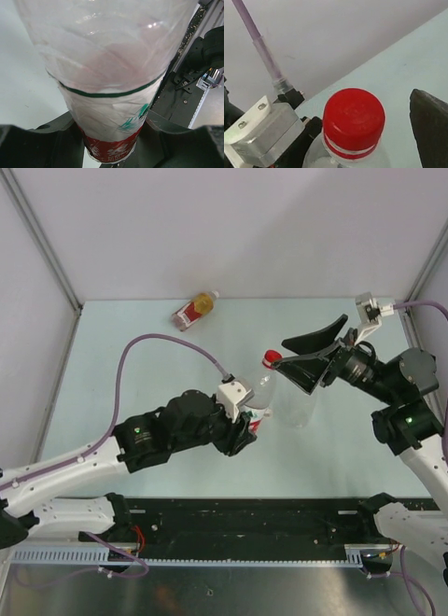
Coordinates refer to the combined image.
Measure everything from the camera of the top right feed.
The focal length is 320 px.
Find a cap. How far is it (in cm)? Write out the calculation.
Pixel: (353, 117)
Endpoints: (353, 88), (353, 159)
Apparent span = 159 - 88 = 71 px
True span ≈ 3.8 cm
Depth = focal length * true span / apparent span = 320 * 3.8 / 71 = 17.1 cm
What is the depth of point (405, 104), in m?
0.72
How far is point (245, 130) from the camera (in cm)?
22.0
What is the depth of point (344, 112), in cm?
16.3
